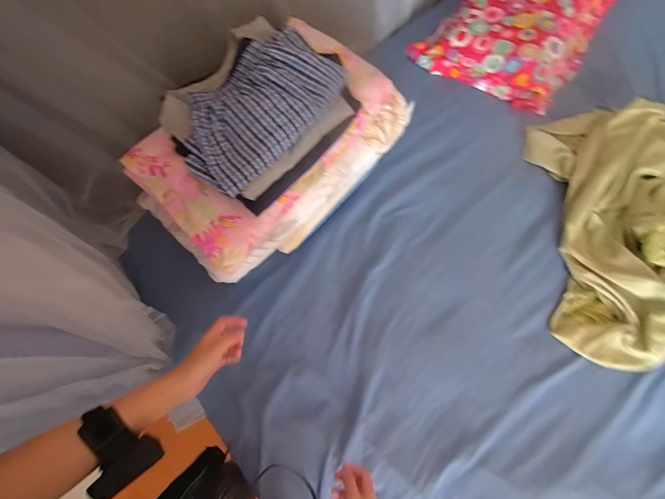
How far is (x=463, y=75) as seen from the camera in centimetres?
77.6

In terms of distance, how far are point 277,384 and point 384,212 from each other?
45.9 centimetres

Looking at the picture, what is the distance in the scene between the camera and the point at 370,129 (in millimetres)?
600

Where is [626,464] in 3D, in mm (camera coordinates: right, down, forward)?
(581, 425, 564)

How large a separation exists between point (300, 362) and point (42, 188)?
23.13 inches

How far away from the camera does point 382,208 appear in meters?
0.699

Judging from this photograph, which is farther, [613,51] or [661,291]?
[613,51]

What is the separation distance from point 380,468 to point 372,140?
26.02 inches

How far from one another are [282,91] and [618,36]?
1079 mm

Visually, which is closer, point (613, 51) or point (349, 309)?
point (349, 309)

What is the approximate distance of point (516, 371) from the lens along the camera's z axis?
0.603 m

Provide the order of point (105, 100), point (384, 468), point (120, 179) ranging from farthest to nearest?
point (120, 179) → point (384, 468) → point (105, 100)

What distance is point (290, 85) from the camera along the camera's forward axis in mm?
463

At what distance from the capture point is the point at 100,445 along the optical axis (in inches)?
13.00

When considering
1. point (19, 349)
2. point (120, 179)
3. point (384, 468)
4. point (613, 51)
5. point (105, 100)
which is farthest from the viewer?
point (613, 51)

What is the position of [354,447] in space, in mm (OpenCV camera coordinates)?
(43, 385, 554)

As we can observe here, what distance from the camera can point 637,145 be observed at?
2.064 feet

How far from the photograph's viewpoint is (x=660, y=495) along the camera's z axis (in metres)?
0.548

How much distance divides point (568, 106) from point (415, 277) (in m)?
0.742

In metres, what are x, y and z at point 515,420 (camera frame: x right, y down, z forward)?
(0.373, 0.349, 0.582)

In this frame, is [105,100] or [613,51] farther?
[613,51]

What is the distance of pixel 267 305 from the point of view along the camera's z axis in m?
0.638

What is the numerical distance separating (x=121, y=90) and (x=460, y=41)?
0.778 meters
